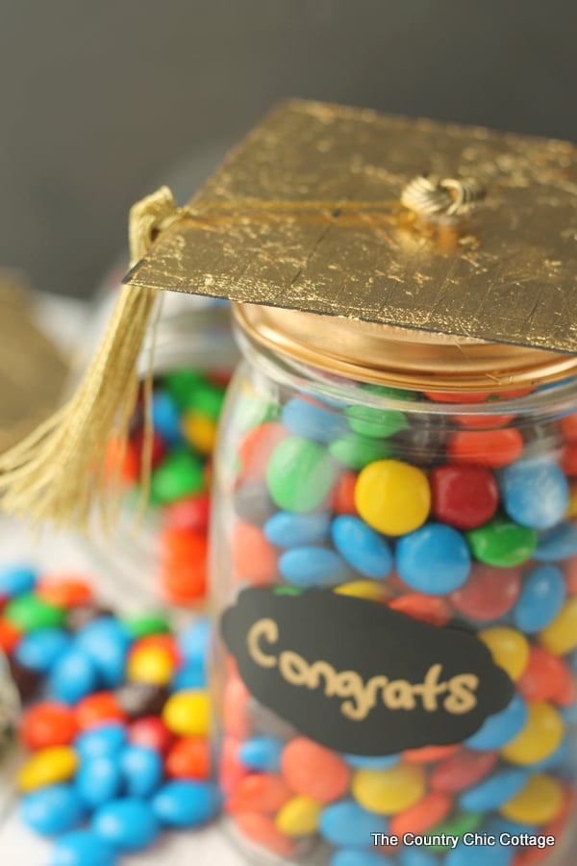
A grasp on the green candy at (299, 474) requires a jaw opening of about 0.5 inches.
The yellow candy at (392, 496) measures 0.5 inches across.
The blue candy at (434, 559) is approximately 0.5 inches in width.
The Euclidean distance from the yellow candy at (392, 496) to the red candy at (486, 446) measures 0.8 inches.
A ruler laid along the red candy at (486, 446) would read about 0.5 inches.
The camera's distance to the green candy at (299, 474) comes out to 10.7 inches.
